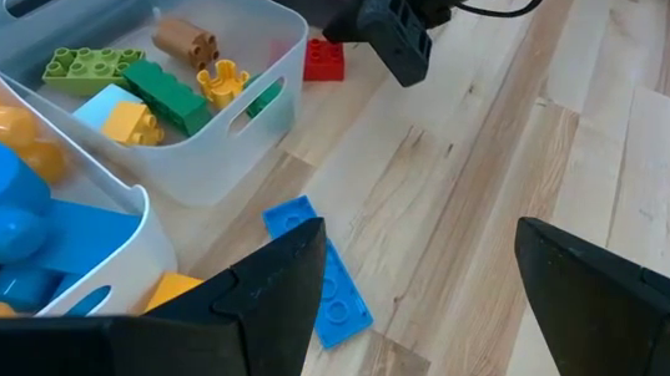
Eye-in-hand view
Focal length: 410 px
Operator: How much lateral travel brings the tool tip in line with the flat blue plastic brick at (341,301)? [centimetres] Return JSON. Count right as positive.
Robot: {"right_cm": -4.1}
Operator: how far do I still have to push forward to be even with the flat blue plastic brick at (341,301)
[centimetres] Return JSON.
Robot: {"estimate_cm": 10.9}
